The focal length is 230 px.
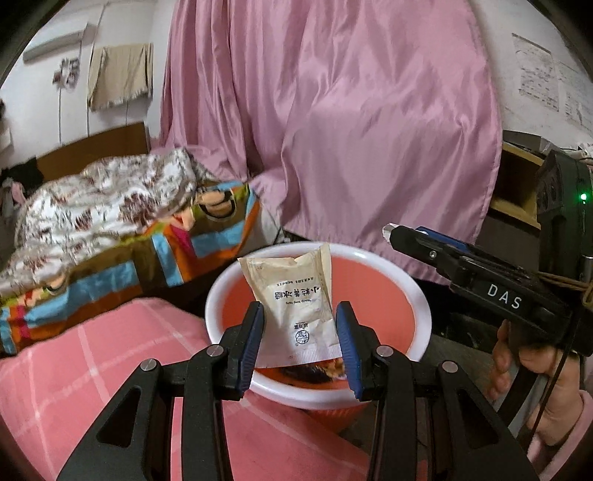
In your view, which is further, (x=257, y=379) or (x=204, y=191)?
(x=204, y=191)

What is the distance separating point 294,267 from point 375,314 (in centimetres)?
26.5

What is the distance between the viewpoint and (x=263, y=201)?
69.9 cm

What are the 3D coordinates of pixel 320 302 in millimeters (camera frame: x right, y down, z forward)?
(13, 30, 126)

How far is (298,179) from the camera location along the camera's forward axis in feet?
2.014

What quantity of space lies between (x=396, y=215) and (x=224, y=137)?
895 millimetres

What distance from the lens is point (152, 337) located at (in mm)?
186

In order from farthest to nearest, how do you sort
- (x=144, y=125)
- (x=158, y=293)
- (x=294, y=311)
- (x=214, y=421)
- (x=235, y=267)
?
(x=144, y=125)
(x=158, y=293)
(x=235, y=267)
(x=294, y=311)
(x=214, y=421)

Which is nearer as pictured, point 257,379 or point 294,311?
point 294,311

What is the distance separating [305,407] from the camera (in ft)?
0.503

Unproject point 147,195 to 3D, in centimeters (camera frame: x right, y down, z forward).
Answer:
(-52.7, -19.0, 65.5)

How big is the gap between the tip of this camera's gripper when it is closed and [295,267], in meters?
0.024

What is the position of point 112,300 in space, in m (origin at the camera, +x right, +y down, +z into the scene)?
(-0.459, 0.127, 0.413)

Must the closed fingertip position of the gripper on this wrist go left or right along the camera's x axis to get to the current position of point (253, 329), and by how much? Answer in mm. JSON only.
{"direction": "left", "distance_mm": 19}

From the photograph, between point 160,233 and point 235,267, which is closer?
point 235,267

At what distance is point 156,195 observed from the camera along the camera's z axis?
70.3 centimetres

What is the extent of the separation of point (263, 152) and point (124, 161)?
106.2cm

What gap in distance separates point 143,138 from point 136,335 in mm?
2544

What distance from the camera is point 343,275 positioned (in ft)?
1.244

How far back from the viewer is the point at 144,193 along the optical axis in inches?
25.80

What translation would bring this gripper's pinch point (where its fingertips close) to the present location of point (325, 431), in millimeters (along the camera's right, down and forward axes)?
(26, 134, 28)

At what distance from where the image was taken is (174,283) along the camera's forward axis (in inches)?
21.08

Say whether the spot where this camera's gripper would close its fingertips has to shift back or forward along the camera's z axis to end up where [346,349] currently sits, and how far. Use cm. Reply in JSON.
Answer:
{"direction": "back", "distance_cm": 3.6}

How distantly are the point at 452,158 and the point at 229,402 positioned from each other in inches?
20.27

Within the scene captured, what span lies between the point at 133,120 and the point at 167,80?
914 mm

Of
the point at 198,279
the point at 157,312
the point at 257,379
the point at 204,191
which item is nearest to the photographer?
the point at 257,379

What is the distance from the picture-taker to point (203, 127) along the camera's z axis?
48.37 inches
